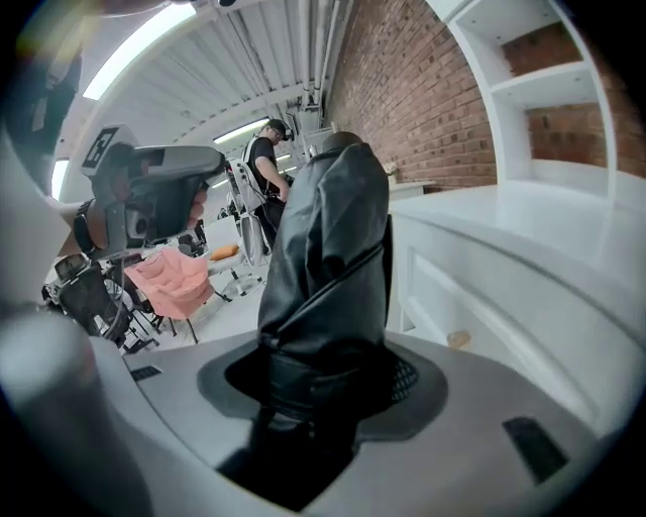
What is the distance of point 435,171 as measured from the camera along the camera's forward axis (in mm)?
756

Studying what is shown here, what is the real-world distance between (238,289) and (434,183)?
6.648ft

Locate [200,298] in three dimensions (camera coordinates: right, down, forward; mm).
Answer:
(-1153, 401, 1152)

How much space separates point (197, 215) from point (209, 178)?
0.049 meters

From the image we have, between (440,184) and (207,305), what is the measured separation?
2.563m

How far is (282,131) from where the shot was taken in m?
1.027

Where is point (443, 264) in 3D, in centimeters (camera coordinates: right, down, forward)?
(13.5, 1.0, 14.7)

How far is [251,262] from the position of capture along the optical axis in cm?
112.2

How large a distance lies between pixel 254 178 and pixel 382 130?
1199mm

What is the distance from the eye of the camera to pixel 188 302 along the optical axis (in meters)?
1.032

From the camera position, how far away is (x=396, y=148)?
1054 mm

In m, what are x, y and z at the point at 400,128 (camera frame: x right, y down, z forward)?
(0.574, -0.964, 0.889)

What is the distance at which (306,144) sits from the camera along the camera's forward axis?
246.6 cm

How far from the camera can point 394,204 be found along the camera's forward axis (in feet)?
0.809

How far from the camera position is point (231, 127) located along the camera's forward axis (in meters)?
2.144

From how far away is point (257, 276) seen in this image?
6.156 ft
